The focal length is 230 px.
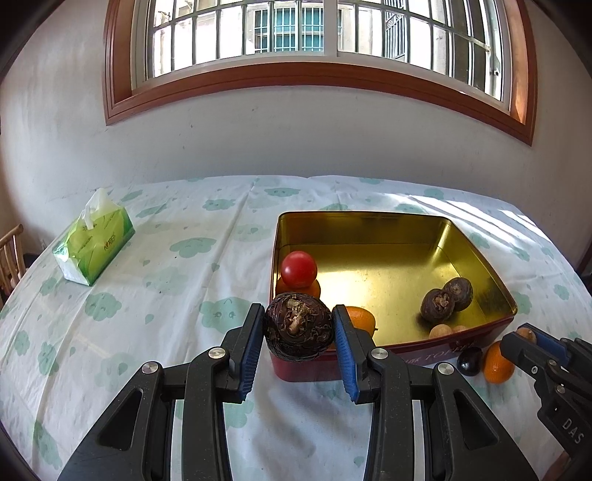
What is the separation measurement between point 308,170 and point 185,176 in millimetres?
385

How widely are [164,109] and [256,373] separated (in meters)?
0.72

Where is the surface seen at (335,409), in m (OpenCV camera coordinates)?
(0.028, 0.117, 0.137)

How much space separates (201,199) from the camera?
0.41m

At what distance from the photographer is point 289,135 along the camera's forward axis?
21.81 inches

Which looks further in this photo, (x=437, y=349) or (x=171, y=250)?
(x=171, y=250)

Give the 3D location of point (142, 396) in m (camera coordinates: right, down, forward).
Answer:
(-0.049, 0.046, 0.048)

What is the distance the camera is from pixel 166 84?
1.453 feet

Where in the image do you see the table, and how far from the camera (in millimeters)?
[155,295], 219 millimeters

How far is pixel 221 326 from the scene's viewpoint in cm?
19.6

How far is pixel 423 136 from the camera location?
51.3 cm

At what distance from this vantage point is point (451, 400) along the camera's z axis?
0.157 feet

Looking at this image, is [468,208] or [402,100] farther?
[402,100]

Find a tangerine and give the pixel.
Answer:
(498,362)

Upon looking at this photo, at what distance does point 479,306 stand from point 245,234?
0.32 metres

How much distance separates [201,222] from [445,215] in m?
0.45

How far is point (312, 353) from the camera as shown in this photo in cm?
10.5

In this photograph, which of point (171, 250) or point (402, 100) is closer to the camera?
point (171, 250)

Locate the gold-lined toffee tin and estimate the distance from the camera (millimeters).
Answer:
[477, 254], 207 millimeters

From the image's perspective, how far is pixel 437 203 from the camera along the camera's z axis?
16.32 inches

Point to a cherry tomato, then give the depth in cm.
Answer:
(299, 268), 18.1 cm

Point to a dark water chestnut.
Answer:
[299,325]
